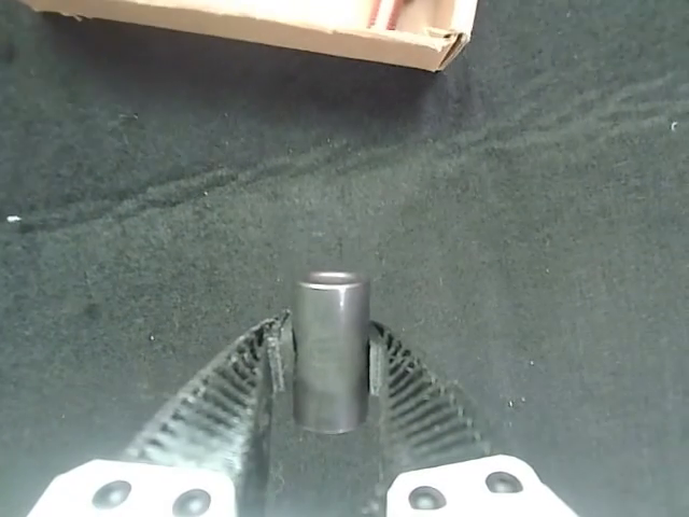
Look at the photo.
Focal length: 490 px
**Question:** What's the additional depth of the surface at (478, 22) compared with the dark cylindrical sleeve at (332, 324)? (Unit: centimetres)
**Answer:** That's about 5.8 cm.

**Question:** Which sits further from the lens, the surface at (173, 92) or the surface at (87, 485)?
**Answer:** Looks like the surface at (173, 92).

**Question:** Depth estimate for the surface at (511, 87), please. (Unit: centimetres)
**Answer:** About 17.8 cm from the camera.

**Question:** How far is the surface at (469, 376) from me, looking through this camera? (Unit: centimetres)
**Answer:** The depth is 19.5 cm.

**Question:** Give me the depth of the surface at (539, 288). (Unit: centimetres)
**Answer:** About 18.8 cm.

